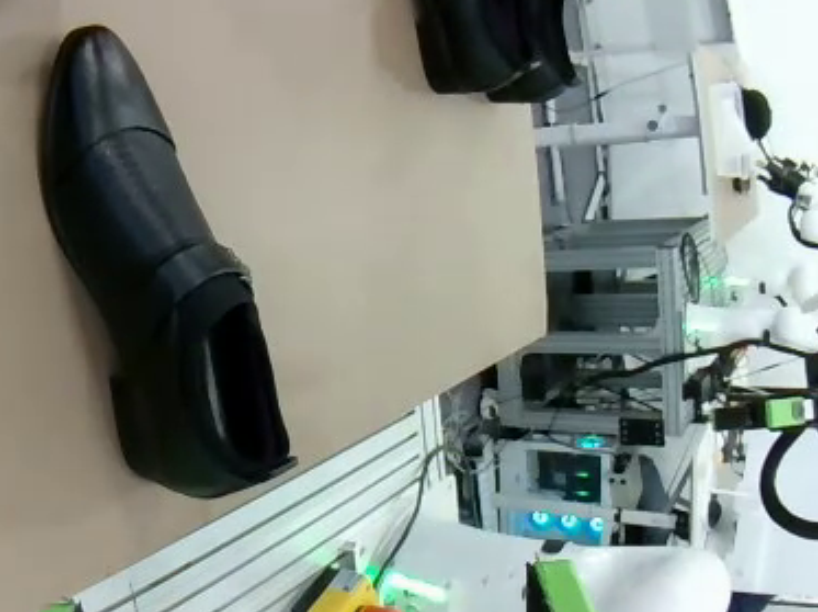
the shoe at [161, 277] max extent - 27 centimetres
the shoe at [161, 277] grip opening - 8 centimetres
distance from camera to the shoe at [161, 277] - 40 centimetres
